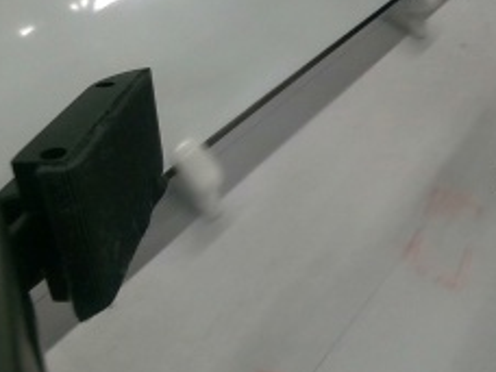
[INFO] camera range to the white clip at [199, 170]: 6.9 inches
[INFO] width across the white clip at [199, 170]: 0.7 inches
